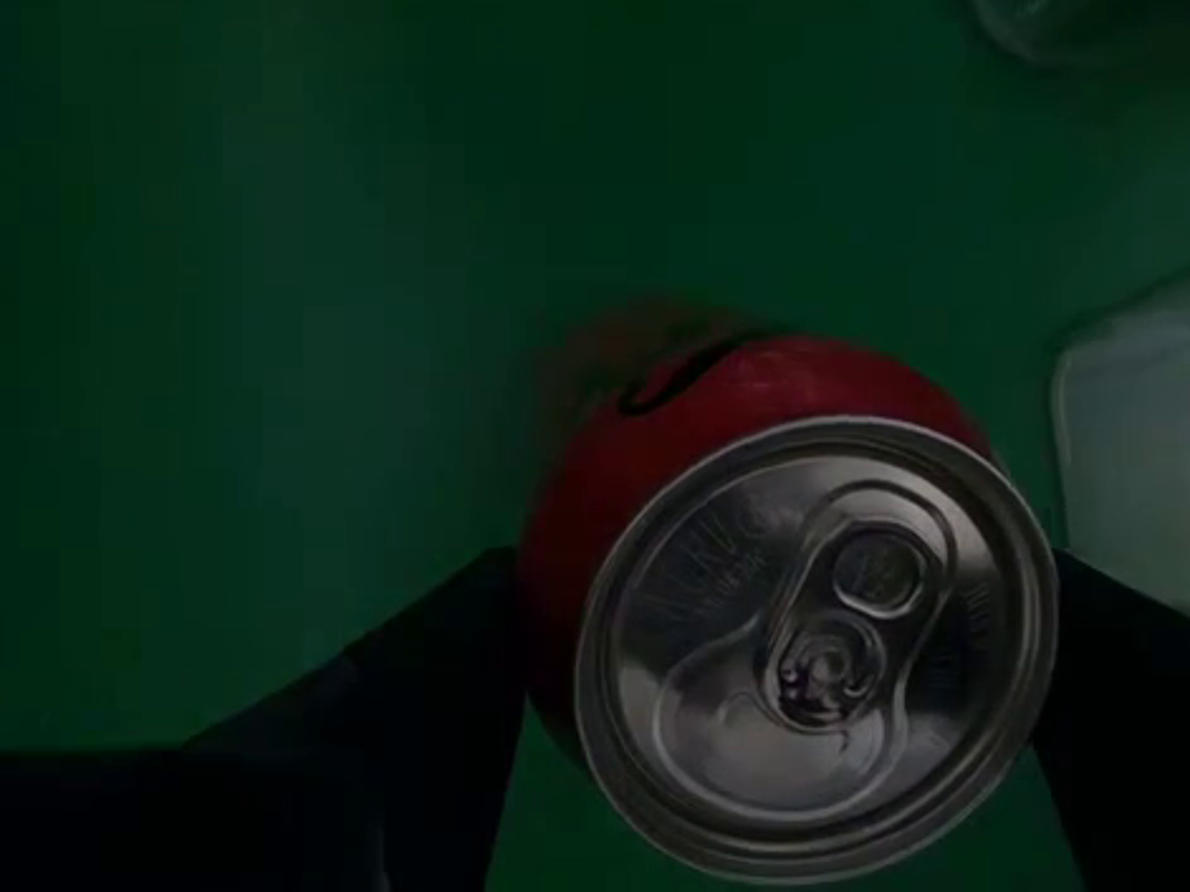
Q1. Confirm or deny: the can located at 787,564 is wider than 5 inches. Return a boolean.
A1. False

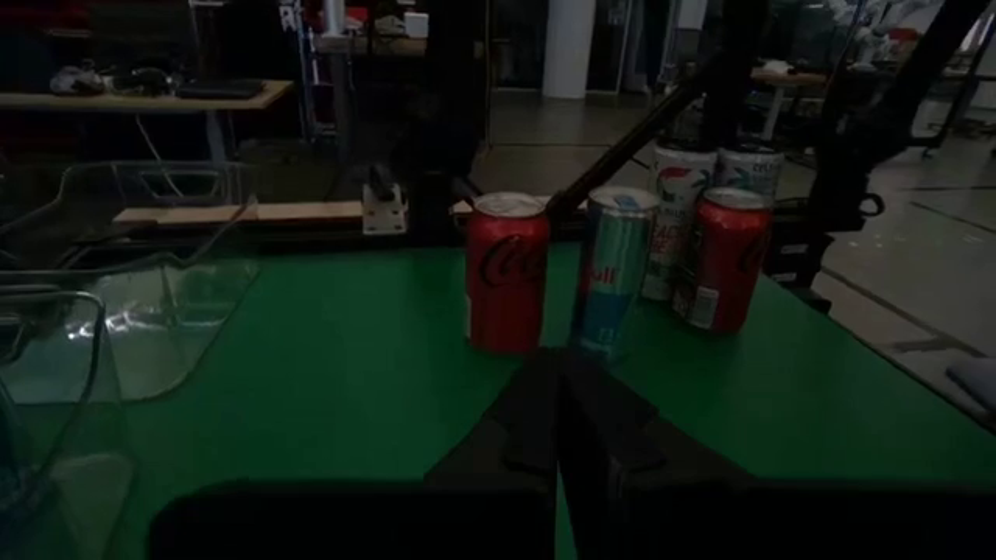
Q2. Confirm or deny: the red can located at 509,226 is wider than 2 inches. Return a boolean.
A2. True

